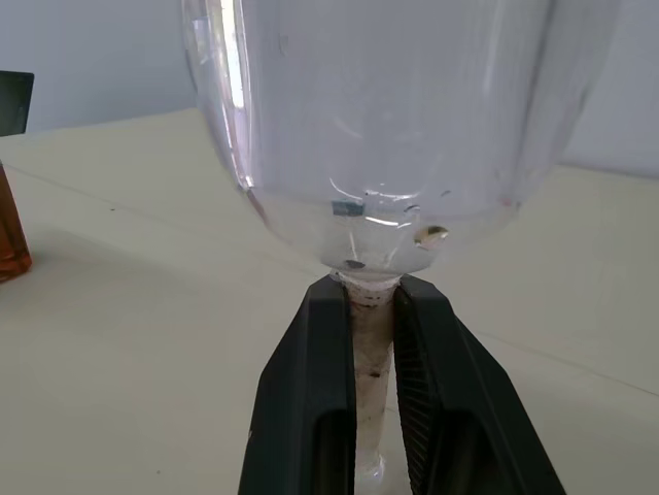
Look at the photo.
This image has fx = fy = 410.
What is the depth value of the spot at (18, 223)? Answer in cm. No need to be exact.
Answer: Depth: 23 centimeters.
Please compare the spot at (525, 355) and the spot at (406, 414) and say which is nearer to the camera.
Answer: I'd say the spot at (406, 414).
For the log: distance between the spot at (112, 203) and the spot at (18, 223)? Answer in cm. No need to be exact.
Answer: Roughly 10 centimeters in a straight line.
Give the depth of the spot at (147, 230) relative to the camera. Answer in cm. No need to be exact.
Answer: Close to 28 centimeters.
How much further from the lens than the spot at (565, 368) is the spot at (112, 203)? Answer in cm. No need to be exact.
Answer: It's 15 centimeters deeper.
how far away is the spot at (405, 327) from the camera in this shot
Answer in cm. No need to be exact.
Answer: Estimated at 8 centimeters.
Based on this photo, what's the distance between the spot at (405, 327) and the spot at (565, 368)? Answer in cm. No need to be exact.
Answer: 13 centimeters or so.
